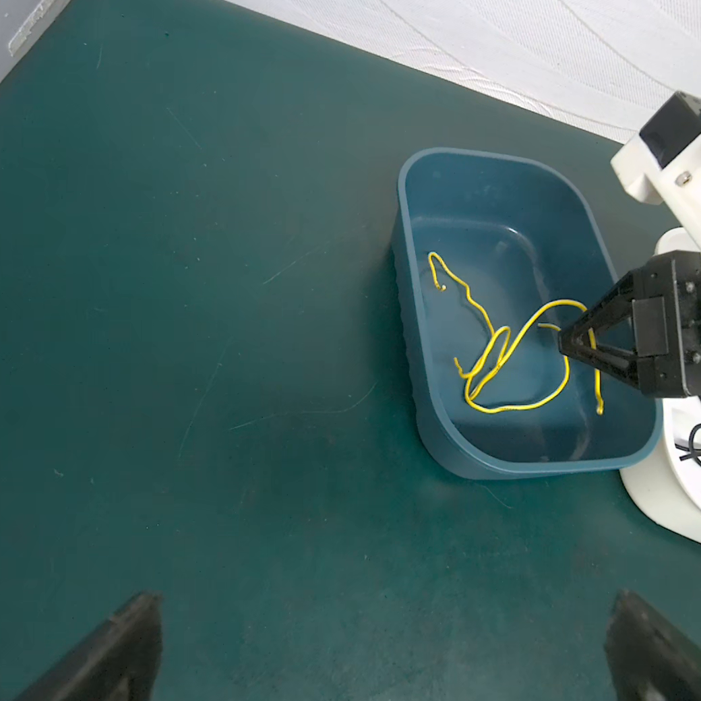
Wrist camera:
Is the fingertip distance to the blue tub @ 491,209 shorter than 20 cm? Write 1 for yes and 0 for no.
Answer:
0
